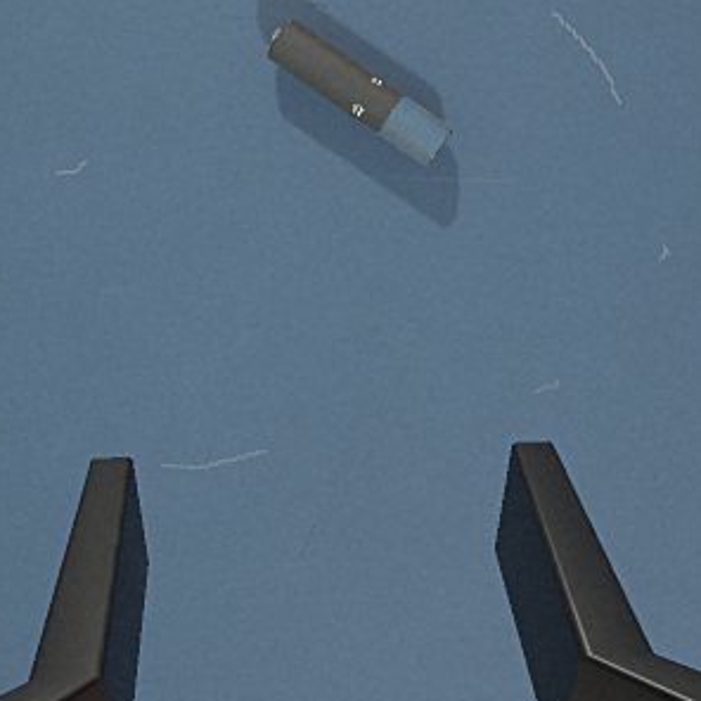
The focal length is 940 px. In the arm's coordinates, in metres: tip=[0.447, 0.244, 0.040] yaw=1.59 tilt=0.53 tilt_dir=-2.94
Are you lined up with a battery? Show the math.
Battery: pixel (358, 91)
Spot straight below the gripper: (345, 364)
Gap right in the picture ≈ 0.005 m
Gap up in the picture ≈ 0.063 m
Picture right, in the arm's axes = (cos(yaw), sin(yaw)) = (cos(1.59), sin(1.59)) = (-0.019, 1.000)
Picture up, in the arm's axes = (-sin(yaw), cos(yaw)) = (-1.000, -0.019)
Move = gap right × picture right + gap up × picture up = 0.005 × (-0.019, 1.000) + 0.063 × (-1.000, -0.019) = (-0.063, 0.004) m
Target = tip + move = (0.447, 0.244) + (-0.063, 0.004) = (0.384, 0.248) m
Distance to move = √((-0.063)² + 0.004²) = 0.063 m
Lined up (within 0.02 m)? 0.063 ≥ 0.02, so no
